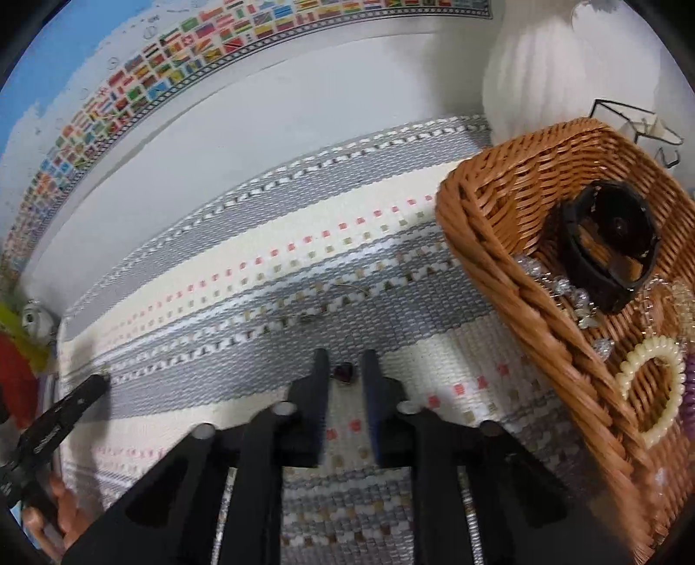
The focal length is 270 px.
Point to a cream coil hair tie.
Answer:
(652, 386)

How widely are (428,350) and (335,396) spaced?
51 millimetres

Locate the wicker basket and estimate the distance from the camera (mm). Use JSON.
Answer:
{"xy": [491, 243], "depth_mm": 70}

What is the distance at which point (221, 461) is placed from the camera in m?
0.062

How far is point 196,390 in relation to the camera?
0.477 feet

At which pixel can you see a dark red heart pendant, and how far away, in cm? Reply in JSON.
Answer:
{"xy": [343, 372], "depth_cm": 12.6}

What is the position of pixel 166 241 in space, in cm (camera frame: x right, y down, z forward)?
(-17.8, -4.7, 21.7)

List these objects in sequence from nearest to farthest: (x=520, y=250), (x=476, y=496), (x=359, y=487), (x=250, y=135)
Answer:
(x=476, y=496) → (x=359, y=487) → (x=520, y=250) → (x=250, y=135)

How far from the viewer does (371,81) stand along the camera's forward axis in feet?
0.587

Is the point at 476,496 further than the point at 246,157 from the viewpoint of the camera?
No

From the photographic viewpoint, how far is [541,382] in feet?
0.325

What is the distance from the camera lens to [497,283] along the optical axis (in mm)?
65

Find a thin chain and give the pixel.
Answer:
[352, 287]

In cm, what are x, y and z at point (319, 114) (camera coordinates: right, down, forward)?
(-2.4, -15.2, 19.6)

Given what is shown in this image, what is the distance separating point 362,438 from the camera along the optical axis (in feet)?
0.365

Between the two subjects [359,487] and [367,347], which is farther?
[367,347]

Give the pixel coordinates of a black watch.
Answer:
(608, 243)

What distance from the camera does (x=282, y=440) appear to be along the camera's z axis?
6.9 cm

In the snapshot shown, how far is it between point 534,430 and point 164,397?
22.8 cm

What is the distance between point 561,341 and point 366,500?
4.11 inches

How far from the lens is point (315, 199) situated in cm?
19.5

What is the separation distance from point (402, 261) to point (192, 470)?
0.143 meters
